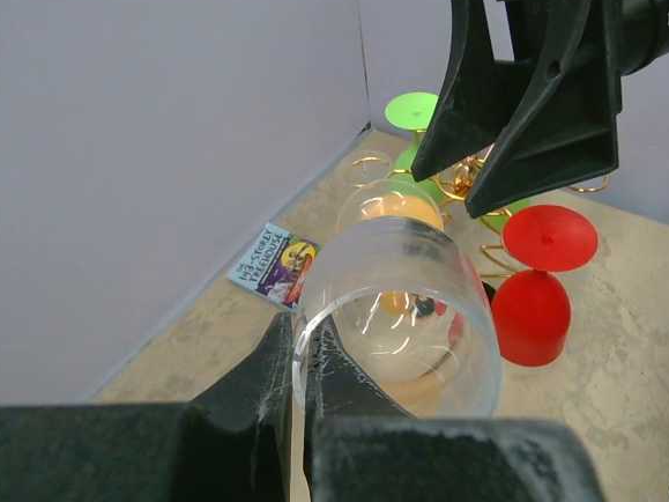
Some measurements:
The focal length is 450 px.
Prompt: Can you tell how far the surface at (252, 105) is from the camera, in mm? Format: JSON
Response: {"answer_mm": 756}

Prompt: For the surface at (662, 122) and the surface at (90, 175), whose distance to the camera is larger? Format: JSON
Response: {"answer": "surface at (662, 122)"}

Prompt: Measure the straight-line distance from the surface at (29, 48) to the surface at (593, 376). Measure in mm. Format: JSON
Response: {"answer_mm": 796}

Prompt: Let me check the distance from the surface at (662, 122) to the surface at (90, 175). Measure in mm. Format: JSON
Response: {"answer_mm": 835}

